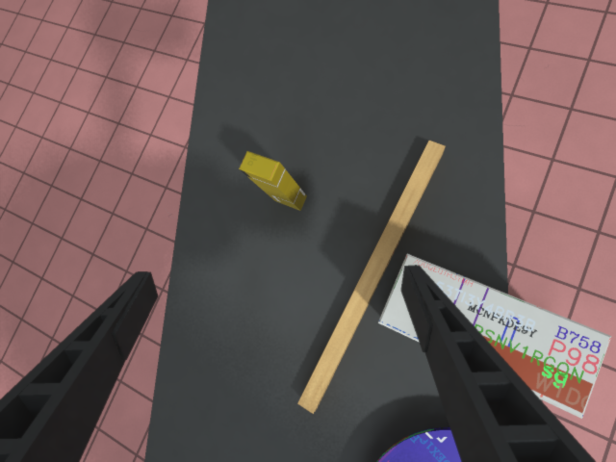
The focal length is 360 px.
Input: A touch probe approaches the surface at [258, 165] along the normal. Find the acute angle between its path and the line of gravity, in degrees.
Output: 0 degrees
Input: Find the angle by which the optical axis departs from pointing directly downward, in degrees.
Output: 17 degrees
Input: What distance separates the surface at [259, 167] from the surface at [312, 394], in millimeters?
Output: 126 millimeters
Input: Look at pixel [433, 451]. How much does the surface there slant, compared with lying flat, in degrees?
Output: 0 degrees
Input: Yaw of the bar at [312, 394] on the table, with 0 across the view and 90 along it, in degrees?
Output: 62 degrees
